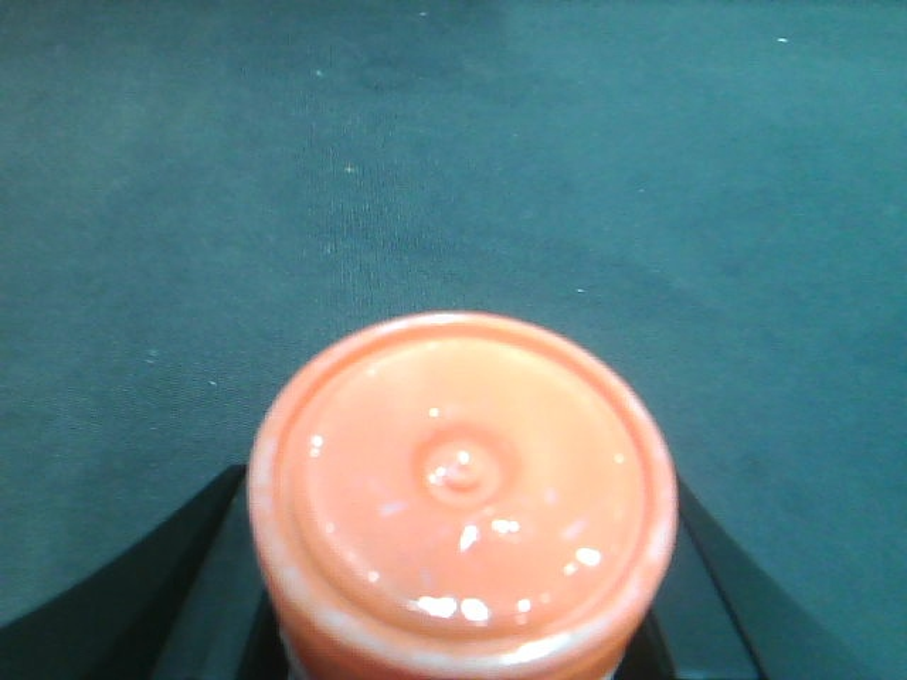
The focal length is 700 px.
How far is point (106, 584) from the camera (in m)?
0.08
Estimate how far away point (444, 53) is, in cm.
59.8
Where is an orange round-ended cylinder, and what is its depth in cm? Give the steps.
Location: (464, 489)
Opposite edges: (250, 495), (675, 495)
Size in the image = 675 - 250 = 425 px
Real size ≈ 4.8 cm
Distance = focal length · real size / size in the image = 700 · 4.8 / 425 = 7.9 cm
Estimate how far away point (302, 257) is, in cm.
43.1
